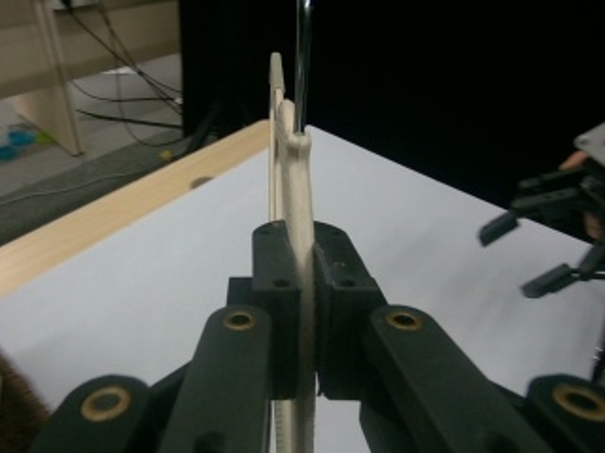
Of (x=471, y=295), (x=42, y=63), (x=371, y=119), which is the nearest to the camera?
(x=471, y=295)

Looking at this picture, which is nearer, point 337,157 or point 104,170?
point 337,157

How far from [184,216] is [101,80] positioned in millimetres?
2092

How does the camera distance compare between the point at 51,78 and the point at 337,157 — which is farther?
the point at 51,78

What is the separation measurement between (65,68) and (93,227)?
1254mm

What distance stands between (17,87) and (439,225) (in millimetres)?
1513

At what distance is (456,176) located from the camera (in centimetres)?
112.2

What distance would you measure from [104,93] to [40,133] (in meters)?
0.482

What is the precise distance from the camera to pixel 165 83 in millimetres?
2025

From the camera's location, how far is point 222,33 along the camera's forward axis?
1.365m

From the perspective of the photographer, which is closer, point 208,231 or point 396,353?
point 396,353

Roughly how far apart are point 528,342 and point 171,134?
1763 millimetres

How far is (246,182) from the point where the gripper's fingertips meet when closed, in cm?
50.0

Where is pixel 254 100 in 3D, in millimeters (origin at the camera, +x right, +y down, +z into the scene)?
(-182, -468, 1516)

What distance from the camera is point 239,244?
0.506 m

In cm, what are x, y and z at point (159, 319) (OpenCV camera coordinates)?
(-14.7, 9.6, 40.9)

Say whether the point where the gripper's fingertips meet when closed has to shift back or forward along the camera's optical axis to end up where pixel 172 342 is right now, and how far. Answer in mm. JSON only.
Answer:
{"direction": "forward", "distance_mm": 279}

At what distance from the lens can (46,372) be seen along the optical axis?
350mm

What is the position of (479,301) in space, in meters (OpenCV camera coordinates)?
(0.201, 0.086, 0.491)

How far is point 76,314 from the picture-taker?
39.9 cm

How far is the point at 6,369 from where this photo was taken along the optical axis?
0.227m

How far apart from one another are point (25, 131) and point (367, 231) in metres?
1.813

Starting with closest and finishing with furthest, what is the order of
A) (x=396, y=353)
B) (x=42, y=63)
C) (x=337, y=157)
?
1. (x=396, y=353)
2. (x=337, y=157)
3. (x=42, y=63)

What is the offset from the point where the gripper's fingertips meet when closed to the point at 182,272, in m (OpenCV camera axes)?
(-0.136, 0.046, 0.346)

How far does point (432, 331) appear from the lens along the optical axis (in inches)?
2.73

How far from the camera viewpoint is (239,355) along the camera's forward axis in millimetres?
61

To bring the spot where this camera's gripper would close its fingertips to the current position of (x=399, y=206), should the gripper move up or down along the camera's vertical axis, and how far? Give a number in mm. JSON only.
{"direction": "up", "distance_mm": 36}
